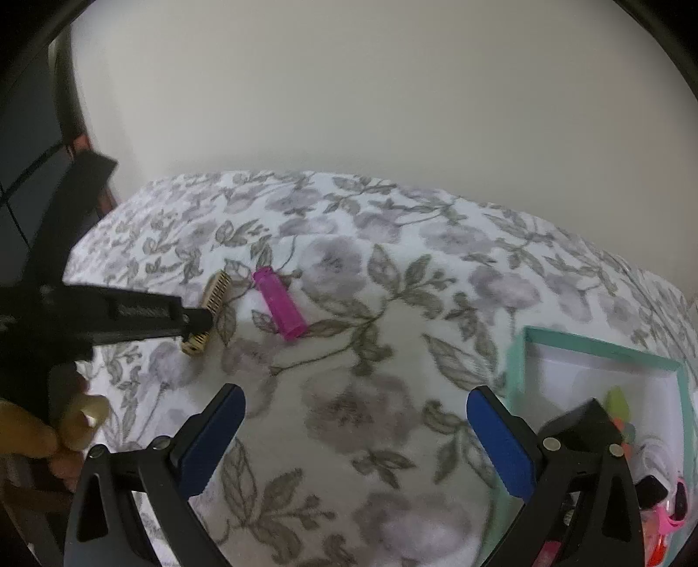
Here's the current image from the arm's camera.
Which has the larger distance to the camera, the spot at (x=407, y=95) or the spot at (x=309, y=473)? the spot at (x=407, y=95)
What depth does the camera see the spot at (x=269, y=296) at? ~21.0cm
In terms of distance to the camera, which is greater: the spot at (x=546, y=335) or the spot at (x=182, y=240)? the spot at (x=182, y=240)
